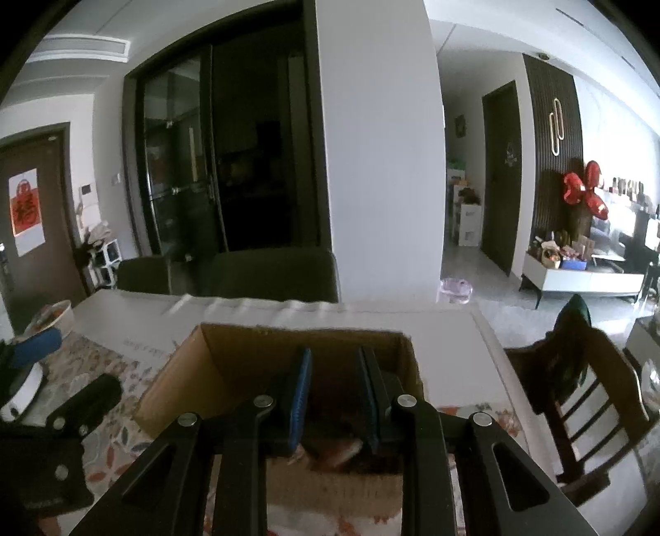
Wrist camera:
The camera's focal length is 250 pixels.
Question: How far is point (x=237, y=426) from me, looking through this camera? (Unit: centimeters) A rough figure will do.
Answer: Seen from the camera, point (x=237, y=426) lies at a depth of 6 cm.

Question: Note to self: check how much farther point (x=389, y=83) is from the camera than point (x=536, y=363). (Unit: centimeters) A rough figure will do.
Answer: Point (x=389, y=83) sits deeper in the scene than point (x=536, y=363), by 52 cm.

Question: Estimate the depth separation of point (x=532, y=293) relative to point (x=367, y=88). (Unit: centimeters) A rough figure will do.
Answer: The extra depth of point (x=532, y=293) over point (x=367, y=88) is 95 cm.

Question: Point (x=516, y=139) closer than point (x=165, y=345)? Yes or no?
Answer: No.

Question: I want to know how far point (x=165, y=345) is from point (x=237, y=426). (Unit: centimeters) A rough figure will do.
Answer: Going straight from point (x=165, y=345) to point (x=237, y=426) covers 54 cm.

